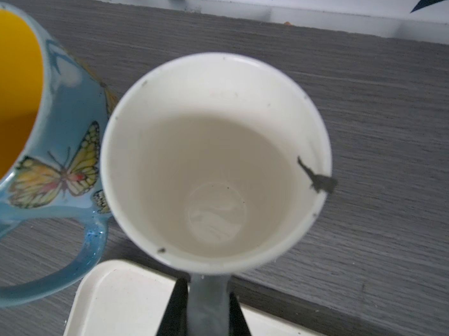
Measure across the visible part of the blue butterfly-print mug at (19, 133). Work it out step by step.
Real size ≈ 12.5 cm
Opposite edges: (19, 10), (19, 303)
Size in the image = 303 - 10 = 293 px
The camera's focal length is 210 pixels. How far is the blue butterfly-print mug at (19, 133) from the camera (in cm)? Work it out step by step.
Distance from the camera = focal length · real size / size in the image = 210 · 12.5 / 293 = 9.0 cm
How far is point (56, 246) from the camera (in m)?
0.20
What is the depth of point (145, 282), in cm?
17.4
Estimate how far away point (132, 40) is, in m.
0.22
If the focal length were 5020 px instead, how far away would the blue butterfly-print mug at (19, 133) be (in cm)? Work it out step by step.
Distance from the camera = focal length · real size / size in the image = 5020 · 12.5 / 293 = 214.2 cm
